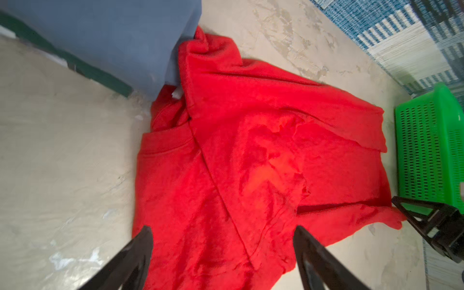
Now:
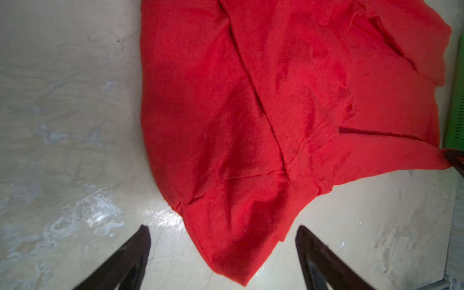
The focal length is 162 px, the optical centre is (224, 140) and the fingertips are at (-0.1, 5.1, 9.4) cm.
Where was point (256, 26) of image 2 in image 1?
[223, 148]
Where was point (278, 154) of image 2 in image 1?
[242, 249]
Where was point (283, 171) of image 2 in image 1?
[248, 261]
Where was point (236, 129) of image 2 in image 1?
[208, 230]
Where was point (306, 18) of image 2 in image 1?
[262, 131]
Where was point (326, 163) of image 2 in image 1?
[287, 243]
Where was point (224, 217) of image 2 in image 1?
out of view
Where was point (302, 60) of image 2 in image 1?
[260, 162]
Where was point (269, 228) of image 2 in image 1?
out of view
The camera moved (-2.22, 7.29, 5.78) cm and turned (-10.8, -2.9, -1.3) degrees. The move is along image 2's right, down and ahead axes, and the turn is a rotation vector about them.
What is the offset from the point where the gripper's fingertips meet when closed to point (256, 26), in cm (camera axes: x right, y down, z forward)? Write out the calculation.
Same point in image 1: (223, 148)
Lens distortion: small, but non-square pixels can throw off triangulation
Depth ≈ 15.7 cm
Right of the camera ≈ 3.2 cm
Down from the camera ≈ -10.3 cm
Offset = (right, down, depth) - fingertips = (3.2, -10.3, 15.7) - (-0.1, 5.1, 9.4) = (3.3, -15.4, 6.3) cm
Would the fingertips close on that exact spot? no
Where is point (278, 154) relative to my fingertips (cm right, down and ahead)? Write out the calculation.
Same point in image 1: (242, 249)
Lens distortion: small, but non-square pixels can throw off triangulation
Depth ≈ 15.9 cm
Right of the camera ≈ 5.3 cm
Down from the camera ≈ 1.2 cm
Offset = (right, down, depth) - fingertips = (5.3, 1.2, 15.9) - (-0.1, 5.1, 9.4) = (5.4, -3.9, 6.5) cm
Would the fingertips close on that exact spot? no
